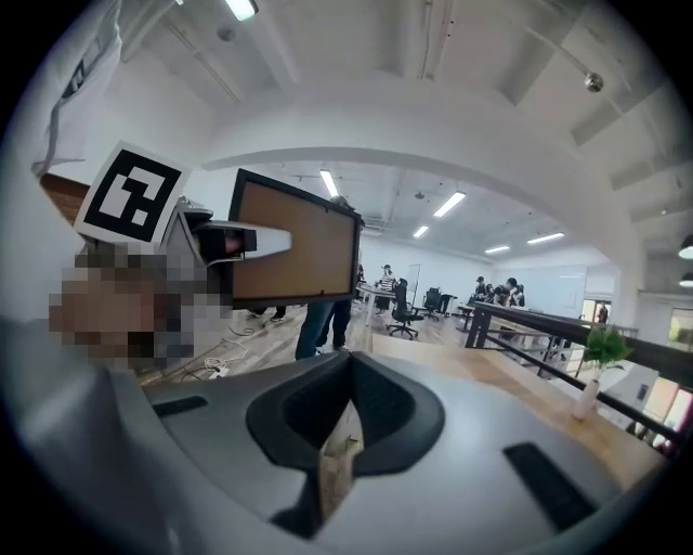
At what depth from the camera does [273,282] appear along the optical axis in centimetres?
18.4

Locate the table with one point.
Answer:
(520, 382)

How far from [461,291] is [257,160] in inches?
235.10

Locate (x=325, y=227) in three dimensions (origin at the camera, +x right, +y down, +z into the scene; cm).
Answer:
(-3.8, -6.4, 22.8)

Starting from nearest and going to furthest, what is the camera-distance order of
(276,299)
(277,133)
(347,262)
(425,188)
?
(276,299) → (347,262) → (277,133) → (425,188)

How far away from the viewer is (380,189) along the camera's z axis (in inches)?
146.73

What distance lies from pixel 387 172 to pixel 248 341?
148.69 inches

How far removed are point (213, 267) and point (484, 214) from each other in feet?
16.499

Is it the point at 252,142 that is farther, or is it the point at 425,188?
the point at 425,188

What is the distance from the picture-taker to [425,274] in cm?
489.9

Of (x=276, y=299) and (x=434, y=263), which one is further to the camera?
(x=434, y=263)

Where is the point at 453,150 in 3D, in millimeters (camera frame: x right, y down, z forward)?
(900, -1082, 1116)

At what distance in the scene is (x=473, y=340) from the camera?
1.092 metres

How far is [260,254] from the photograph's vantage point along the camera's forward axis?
150 mm

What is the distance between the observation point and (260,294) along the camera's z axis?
0.568ft

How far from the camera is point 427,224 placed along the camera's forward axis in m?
4.780

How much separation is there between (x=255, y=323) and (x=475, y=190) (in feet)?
15.809

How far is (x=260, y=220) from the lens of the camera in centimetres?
16.4
